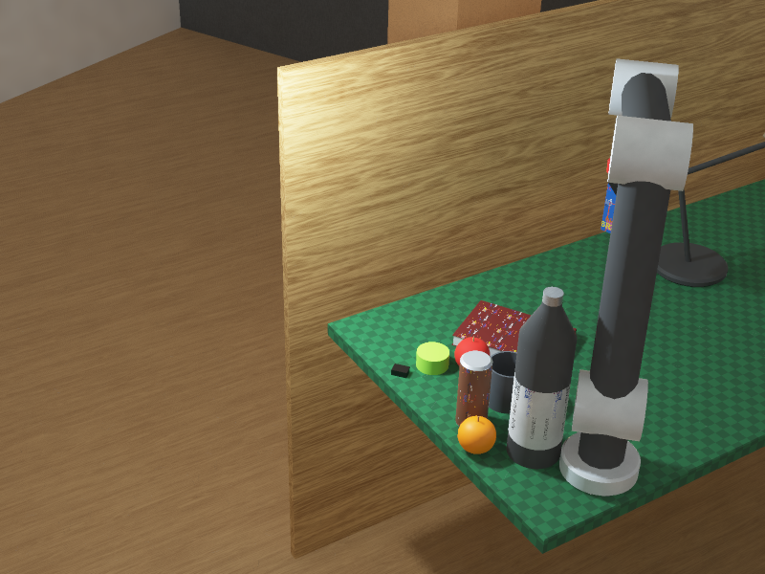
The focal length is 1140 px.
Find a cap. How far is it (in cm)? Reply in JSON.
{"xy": [432, 358], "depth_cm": 201.5}
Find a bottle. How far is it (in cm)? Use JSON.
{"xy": [541, 384], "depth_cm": 173.1}
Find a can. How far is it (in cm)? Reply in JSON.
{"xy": [473, 386], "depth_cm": 184.1}
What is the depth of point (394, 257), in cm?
236.0
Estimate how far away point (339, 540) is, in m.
2.71
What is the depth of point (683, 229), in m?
2.29
